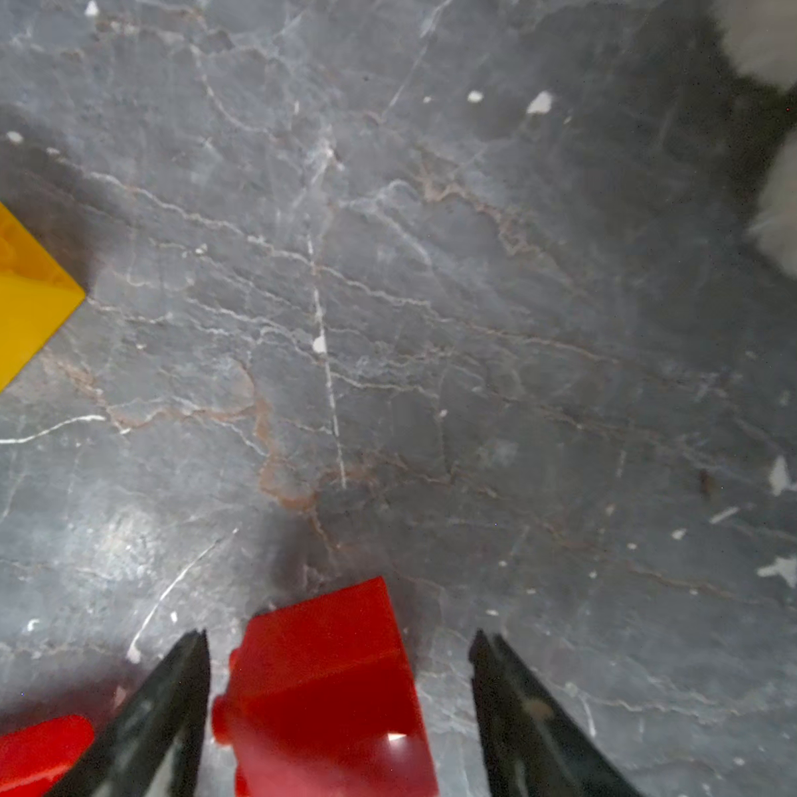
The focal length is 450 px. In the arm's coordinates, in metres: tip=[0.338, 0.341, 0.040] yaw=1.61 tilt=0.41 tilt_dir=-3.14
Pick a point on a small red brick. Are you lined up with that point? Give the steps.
Small red brick: pixel (319, 682)
Where the gripper would land: (350, 654)
Offset right in the picture ≈ -0.006 m
Offset up in the picture ≈ -0.004 m
Picture right, in the arm's axes = (cos(yaw), sin(yaw)) = (cos(1.61), sin(1.61)) = (-0.039, 0.999)
Picture up, in the arm's axes = (-sin(yaw), cos(yaw)) = (-0.999, -0.039)
Move = offset right · picture right + offset up · picture up = -0.006 · (-0.039, 0.999) + (-0.004) · (-0.999, -0.039) = (0.004, -0.006) m
Goal = tip + move = (0.338, 0.341) + (0.004, -0.006) = (0.342, 0.335) m
Distance to move = √(0.004² + (-0.006)²) = 0.007 m
Lined up (within 0.02 m)? 0.007 < 0.02, so yes
